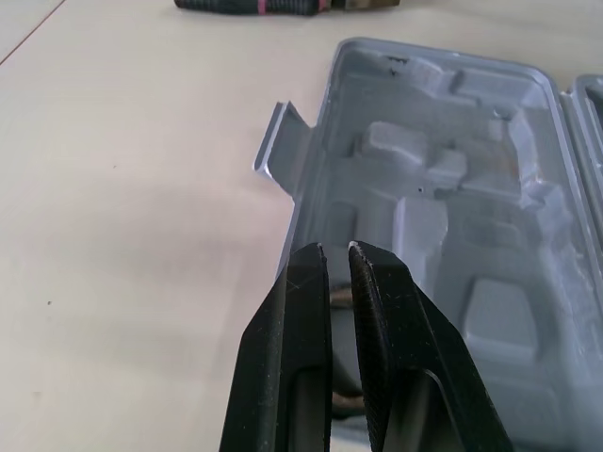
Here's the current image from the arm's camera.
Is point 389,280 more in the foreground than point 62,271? Yep
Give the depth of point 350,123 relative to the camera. 19.4 centimeters
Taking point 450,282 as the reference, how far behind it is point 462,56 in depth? 5.6 centimeters
